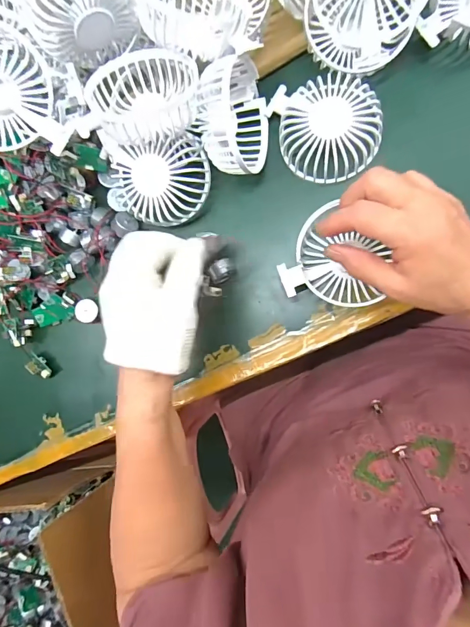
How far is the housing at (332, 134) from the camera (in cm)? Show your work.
Endpoints: (268, 107), (380, 107)
True span: about 9.7 cm
Span in pixels = 380 - 268 = 112 px
Focal length: about 380 px
Depth = focal length * true span / span in pixels = 380 * 9.7 / 112 = 32.9 cm
